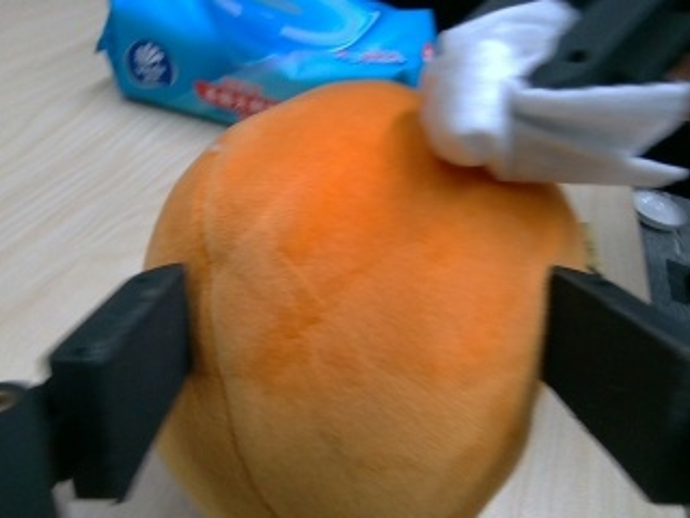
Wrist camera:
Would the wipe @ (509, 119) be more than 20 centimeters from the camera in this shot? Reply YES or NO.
NO

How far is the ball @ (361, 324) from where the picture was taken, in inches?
Approx. 2.9 inches

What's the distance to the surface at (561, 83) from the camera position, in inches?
Approx. 3.0 inches

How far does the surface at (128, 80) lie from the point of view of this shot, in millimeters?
Approx. 291 millimeters

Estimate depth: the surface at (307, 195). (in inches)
Approx. 3.1 inches

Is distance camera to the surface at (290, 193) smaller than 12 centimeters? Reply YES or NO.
YES

